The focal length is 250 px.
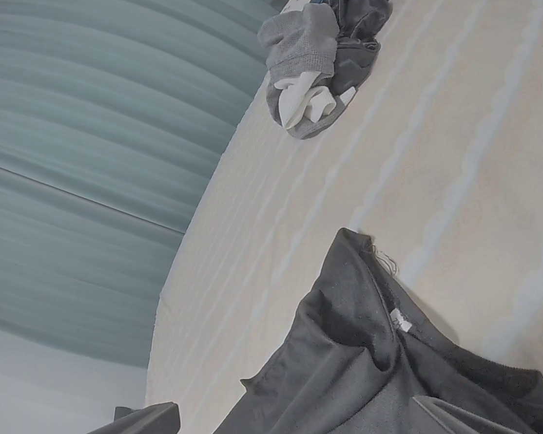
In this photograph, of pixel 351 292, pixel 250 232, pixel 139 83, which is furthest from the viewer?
pixel 139 83

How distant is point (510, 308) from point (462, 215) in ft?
0.223

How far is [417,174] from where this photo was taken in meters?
0.191

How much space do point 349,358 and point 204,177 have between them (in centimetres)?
160.3

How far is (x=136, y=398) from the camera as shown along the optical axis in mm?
1840

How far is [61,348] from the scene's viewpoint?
1.757m

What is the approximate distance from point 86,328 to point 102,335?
16.1 centimetres

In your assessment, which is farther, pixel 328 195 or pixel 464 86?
pixel 328 195

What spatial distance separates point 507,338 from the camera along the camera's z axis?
86mm

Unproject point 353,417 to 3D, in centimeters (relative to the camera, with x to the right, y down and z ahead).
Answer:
(5.2, 12.5, 12.2)

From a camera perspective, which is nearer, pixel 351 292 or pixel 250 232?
pixel 351 292

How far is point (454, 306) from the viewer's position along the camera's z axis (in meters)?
0.121

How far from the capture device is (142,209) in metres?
1.613

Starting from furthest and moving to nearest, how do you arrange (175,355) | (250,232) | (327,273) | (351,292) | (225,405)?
(175,355) > (250,232) > (225,405) > (327,273) > (351,292)

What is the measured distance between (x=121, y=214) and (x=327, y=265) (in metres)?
1.743

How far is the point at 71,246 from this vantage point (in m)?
1.562

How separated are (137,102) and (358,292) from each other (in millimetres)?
1658

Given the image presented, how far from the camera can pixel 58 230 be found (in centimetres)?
149.3

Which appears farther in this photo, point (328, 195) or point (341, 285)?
point (328, 195)

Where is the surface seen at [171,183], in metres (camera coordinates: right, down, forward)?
(-0.635, -0.230, 1.600)

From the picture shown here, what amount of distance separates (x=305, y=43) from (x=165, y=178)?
144.9 centimetres

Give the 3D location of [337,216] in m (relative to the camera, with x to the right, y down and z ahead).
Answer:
(0.068, -0.002, 0.260)

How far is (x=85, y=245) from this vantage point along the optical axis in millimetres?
1590
